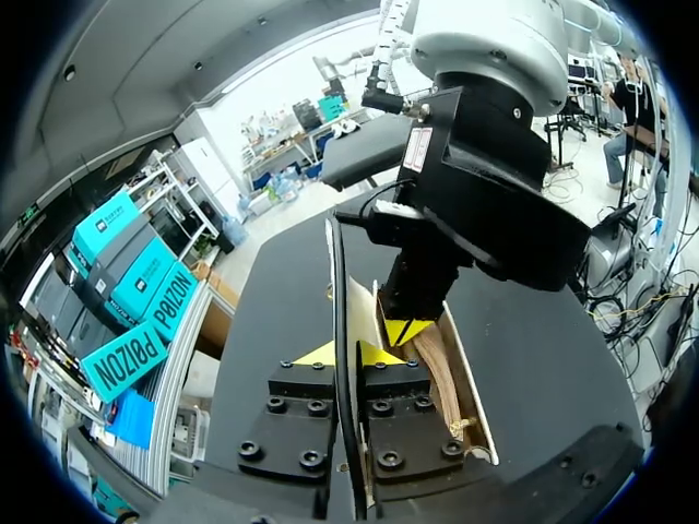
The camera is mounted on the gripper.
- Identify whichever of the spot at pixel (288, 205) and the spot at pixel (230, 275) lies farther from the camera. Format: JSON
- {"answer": "spot at pixel (288, 205)"}
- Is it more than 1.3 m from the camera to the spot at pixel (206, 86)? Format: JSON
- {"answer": true}
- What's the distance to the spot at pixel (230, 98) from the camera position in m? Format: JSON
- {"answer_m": 3.43}
